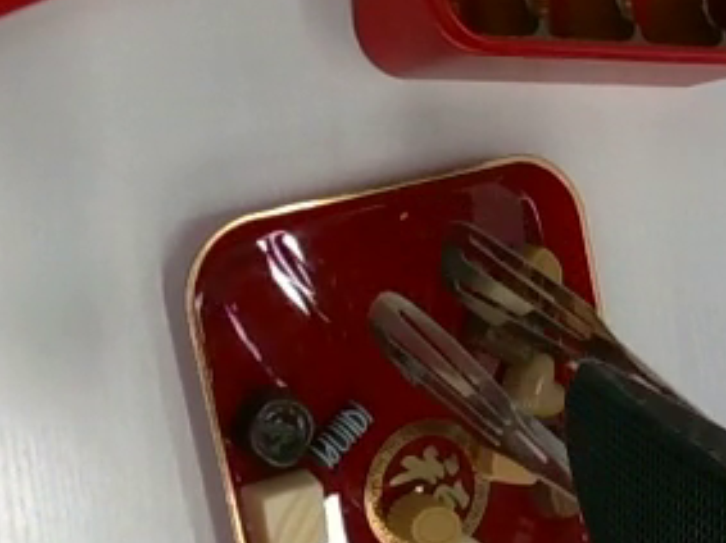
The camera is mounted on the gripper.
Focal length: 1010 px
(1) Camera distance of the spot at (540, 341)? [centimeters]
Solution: about 40.0 centimeters
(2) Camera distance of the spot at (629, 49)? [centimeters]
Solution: about 37.1 centimeters
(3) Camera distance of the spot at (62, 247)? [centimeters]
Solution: about 33.0 centimeters
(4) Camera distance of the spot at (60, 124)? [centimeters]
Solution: about 32.9 centimeters
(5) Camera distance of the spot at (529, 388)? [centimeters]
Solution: about 40.3 centimeters
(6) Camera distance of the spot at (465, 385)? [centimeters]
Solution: about 39.4 centimeters
